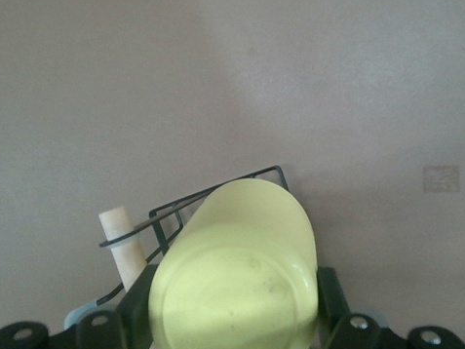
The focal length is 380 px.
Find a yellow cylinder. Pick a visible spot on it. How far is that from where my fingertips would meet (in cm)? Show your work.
Where the fingertips would meet: at (242, 284), depth ≈ 16.4 cm
Yellow cylinder: at (233, 298), depth ≈ 12.1 cm
Forward = object depth - fingertip depth = 12.1 - 16.4 = -4.3 cm
Right of the fingertips ≈ 0.0 cm
Down from the fingertips ≈ -1.1 cm
Total distance = sqrt(forward^2 + right^2 + down^2) = sqrt((-4.3)^2 + 0.0^2 + (-1.1)^2) = 4.4 cm
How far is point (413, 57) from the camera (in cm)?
32.4
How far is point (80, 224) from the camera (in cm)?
37.6
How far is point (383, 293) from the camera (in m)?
0.33
